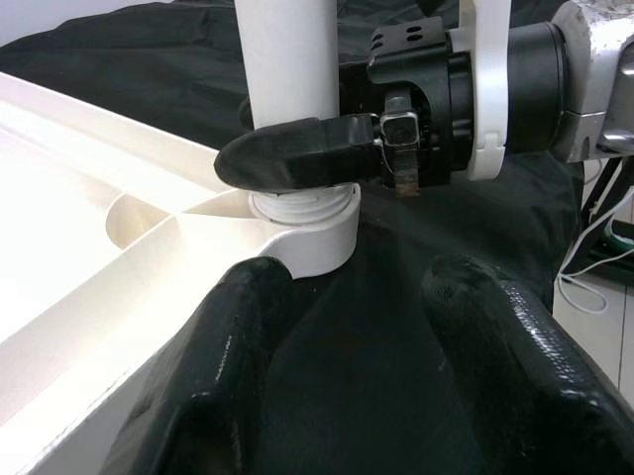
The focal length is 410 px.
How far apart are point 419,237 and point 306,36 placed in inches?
5.43

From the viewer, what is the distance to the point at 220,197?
0.206m

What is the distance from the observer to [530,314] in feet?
0.219

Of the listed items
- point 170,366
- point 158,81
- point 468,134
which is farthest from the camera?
point 158,81

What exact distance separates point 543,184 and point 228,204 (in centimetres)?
20.8

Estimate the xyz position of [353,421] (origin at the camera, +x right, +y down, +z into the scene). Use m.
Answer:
(0.013, 0.077, 0.169)

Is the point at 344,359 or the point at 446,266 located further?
the point at 344,359

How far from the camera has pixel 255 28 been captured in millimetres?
147

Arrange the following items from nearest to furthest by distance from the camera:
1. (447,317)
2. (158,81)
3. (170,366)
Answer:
(170,366) < (447,317) < (158,81)

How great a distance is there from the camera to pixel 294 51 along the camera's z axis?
0.147 metres

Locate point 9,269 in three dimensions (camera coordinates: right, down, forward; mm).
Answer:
(-173, 18, 222)

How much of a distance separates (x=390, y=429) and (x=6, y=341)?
14.9 cm

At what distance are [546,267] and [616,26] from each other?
0.134m

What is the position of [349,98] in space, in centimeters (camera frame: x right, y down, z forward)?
(1.2, -6.1, 17.9)

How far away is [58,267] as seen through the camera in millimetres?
217

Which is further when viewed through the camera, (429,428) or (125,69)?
(125,69)

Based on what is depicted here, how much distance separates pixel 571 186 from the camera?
0.270 metres

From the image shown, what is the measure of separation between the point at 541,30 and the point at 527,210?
5.42 inches

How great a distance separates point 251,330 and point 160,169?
0.182 m

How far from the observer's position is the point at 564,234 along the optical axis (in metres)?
0.243

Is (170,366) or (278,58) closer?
(170,366)

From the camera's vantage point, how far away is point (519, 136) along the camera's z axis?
150 mm

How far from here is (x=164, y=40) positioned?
1.677ft
